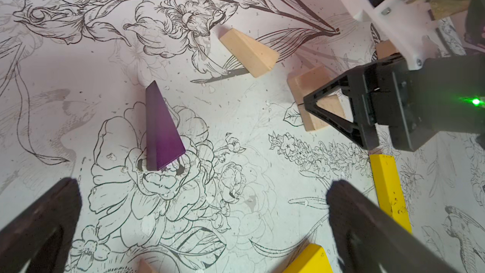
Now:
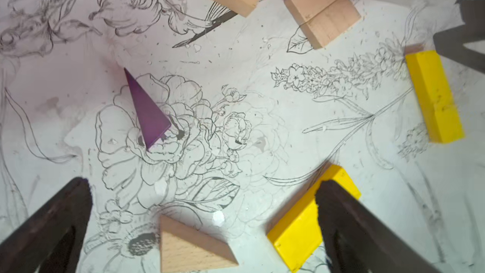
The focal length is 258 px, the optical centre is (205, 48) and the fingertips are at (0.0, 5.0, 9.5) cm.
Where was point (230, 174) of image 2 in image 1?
[218, 229]
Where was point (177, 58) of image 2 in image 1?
[192, 92]
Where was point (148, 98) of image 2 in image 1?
[170, 117]
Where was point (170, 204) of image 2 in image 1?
[154, 249]
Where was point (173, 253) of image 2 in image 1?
out of view
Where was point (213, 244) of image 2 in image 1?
out of view
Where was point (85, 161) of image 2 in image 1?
[76, 170]
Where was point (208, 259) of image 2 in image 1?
out of view
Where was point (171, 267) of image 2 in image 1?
out of view
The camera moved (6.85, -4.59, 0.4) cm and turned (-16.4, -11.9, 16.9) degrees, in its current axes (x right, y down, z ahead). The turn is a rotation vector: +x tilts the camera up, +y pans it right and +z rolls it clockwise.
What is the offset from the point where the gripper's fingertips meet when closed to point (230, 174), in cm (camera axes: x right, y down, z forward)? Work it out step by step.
Match in image 1: (218, 229)
Lens distortion: small
Without the rotation = (218, 229) rotated by (16.4, 11.9, -16.9) degrees = (305, 124)
Parallax in x = 305 - 230 = 75 px
Pixels from centre = 305 - 205 = 100 px
Depth = (focal length × move right - pixels from centre × move ahead) / parallax = (258 × 6.85 - 100 × 0.4) / 75 = (1767.3 - 40) / 75 = 1727.3 / 75 = 23.0 cm
Right of the camera ≈ 2.2 cm
Down from the camera ≈ 10.6 cm
Offset = (right, down, depth) - fingertips = (2.2, 10.6, 23.0) - (0.0, 5.0, 9.5) = (2.2, 5.6, 13.5) cm
Would closing now pinch that exact spot? no
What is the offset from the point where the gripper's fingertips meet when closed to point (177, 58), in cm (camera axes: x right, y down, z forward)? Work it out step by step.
Match in image 1: (192, 92)
Lens distortion: small
Without the rotation = (192, 92) rotated by (16.4, 11.9, -16.9) degrees = (248, 12)
Parallax in x = 248 - 177 = 71 px
Pixels from centre = 248 - 205 = 43 px
Depth = (focal length × move right - pixels from centre × move ahead) / parallax = (258 × 6.85 - 43 × 0.4) / 71 = (1767.3 - 17.2) / 71 = 1750.1 / 71 = 24.6 cm
Right of the camera = (x - centre x) × depth / focal length = (177 - 205) × 24.6 / 258 = -2.7 cm
Down from the camera = (y - centre y) × depth / focal length = (58 - 48) × 24.6 / 258 = 1.0 cm
Offset = (right, down, depth) - fingertips = (-2.7, 1.0, 24.6) - (0.0, 5.0, 9.5) = (-2.7, -4.0, 15.1) cm
Would closing now pinch that exact spot? no
